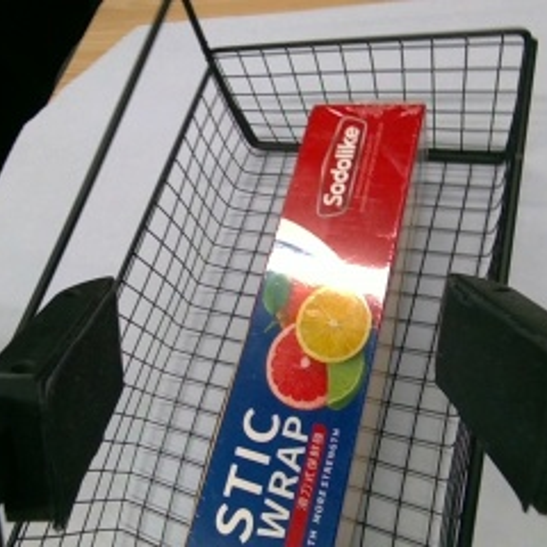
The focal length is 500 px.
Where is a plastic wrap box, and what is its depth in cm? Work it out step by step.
Location: (327, 343)
Opposite edges: (253, 313), (382, 341)
Apparent span = sqrt((382 - 253)^2 + (341 - 313)^2) = 132 px
Real span ≈ 5.2 cm
Distance = focal length * real span / apparent span = 500 * 5.2 / 132 = 19.7 cm
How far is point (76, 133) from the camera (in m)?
0.384
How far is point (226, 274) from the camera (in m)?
0.283
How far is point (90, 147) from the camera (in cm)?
37.1
